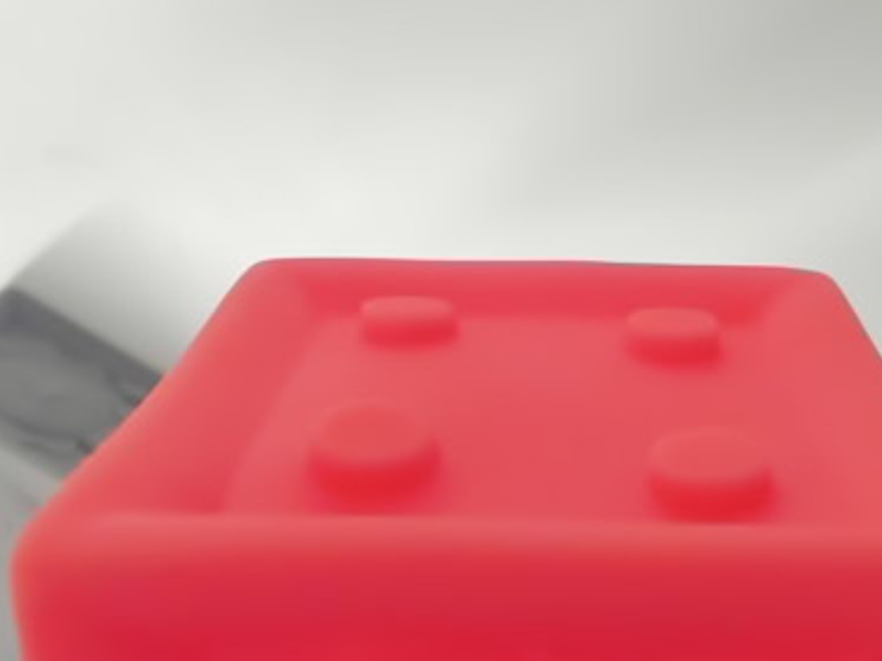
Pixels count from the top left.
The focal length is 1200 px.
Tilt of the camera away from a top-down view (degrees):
21
